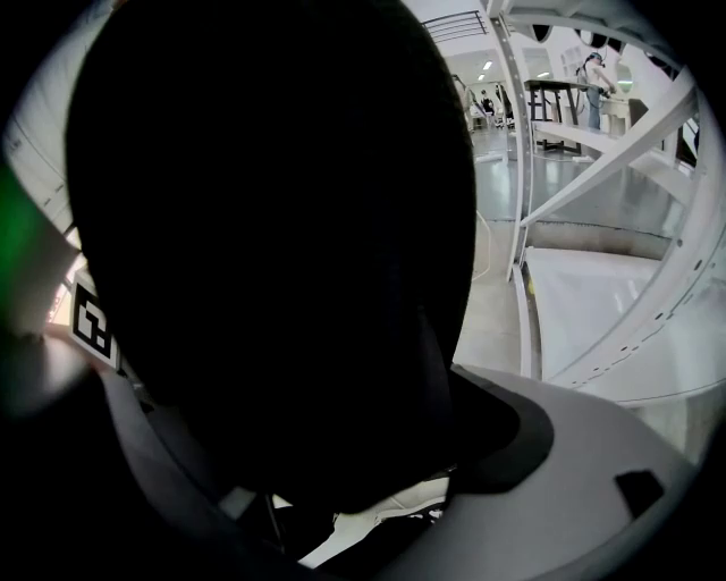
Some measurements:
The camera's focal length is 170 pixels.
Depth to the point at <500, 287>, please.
26.7 inches
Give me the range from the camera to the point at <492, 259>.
26.6 inches
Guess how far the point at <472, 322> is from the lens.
25.5 inches
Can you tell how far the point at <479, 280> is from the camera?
29.8 inches
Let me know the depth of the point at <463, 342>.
24.2 inches
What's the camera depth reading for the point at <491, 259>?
26.7 inches
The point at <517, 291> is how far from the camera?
21.2 inches
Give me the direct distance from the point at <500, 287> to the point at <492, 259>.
5.6 inches
